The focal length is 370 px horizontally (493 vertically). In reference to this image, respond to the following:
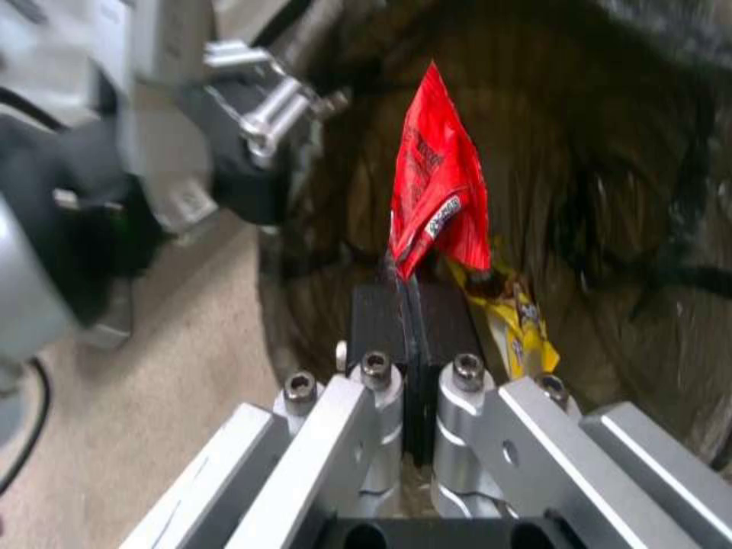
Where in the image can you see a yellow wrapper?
[518,324]

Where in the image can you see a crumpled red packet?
(438, 207)

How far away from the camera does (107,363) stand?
74.6cm

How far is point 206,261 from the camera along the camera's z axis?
0.811m
